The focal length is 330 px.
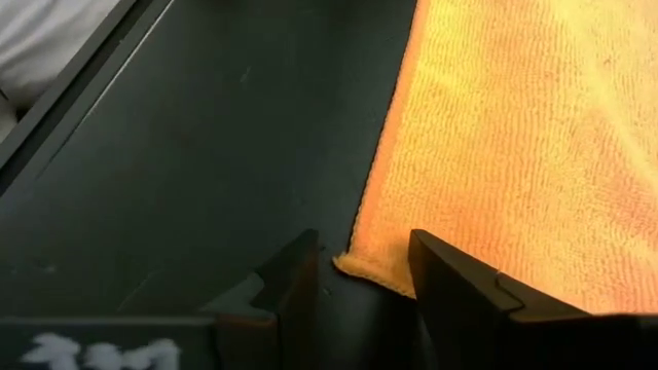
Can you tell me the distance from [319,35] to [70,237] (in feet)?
0.315

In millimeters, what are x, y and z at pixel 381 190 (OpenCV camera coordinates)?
(16, 1, 102)

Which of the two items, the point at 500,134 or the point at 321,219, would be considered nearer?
the point at 321,219

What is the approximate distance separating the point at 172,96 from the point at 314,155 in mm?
47

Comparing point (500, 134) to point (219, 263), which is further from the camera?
point (500, 134)

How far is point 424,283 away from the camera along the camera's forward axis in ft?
0.298

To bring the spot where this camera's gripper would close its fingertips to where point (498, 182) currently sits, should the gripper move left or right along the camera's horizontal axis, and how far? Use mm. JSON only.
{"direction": "right", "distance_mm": 45}

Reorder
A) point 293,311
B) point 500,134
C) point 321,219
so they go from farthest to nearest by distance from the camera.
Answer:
1. point 500,134
2. point 321,219
3. point 293,311

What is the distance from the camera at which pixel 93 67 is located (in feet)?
0.328

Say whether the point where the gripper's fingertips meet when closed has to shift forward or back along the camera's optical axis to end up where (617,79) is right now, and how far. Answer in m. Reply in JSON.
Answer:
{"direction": "forward", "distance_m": 0.025}

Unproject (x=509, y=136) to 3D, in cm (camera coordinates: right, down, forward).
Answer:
(6.3, -1.8, 11.7)

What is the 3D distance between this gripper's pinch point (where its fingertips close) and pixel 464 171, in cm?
4.1

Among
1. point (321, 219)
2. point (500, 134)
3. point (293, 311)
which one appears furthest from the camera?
point (500, 134)

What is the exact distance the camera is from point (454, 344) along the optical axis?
7.6 centimetres

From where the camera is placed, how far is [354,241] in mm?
95

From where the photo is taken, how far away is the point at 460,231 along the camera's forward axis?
102 mm

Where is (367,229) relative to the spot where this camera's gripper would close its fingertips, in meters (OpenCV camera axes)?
(0.000, -0.006, -0.012)

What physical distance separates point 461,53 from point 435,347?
0.104m

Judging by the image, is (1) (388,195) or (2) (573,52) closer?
(1) (388,195)

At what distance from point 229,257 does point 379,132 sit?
60 mm

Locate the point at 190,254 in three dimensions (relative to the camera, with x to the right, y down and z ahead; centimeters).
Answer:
(-3.4, 1.6, 8.0)

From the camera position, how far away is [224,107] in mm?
103

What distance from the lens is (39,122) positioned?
91 mm

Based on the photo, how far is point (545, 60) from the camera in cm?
13.2

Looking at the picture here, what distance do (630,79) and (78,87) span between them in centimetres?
20.2

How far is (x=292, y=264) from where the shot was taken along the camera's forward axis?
8.0 centimetres

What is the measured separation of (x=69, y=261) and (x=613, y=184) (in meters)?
0.166
